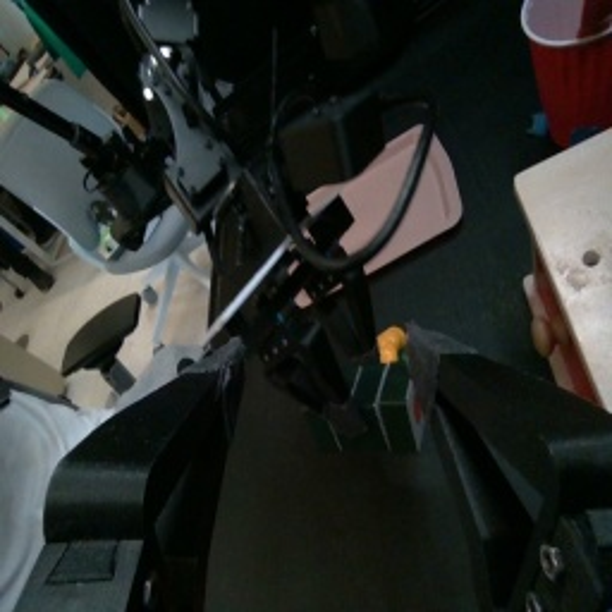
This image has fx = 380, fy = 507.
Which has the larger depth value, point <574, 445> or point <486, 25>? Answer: point <486, 25>
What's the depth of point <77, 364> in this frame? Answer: 0.800m
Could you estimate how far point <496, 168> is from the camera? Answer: 0.449m
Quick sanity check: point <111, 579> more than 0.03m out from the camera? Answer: yes
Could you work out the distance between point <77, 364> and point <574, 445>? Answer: 0.914m
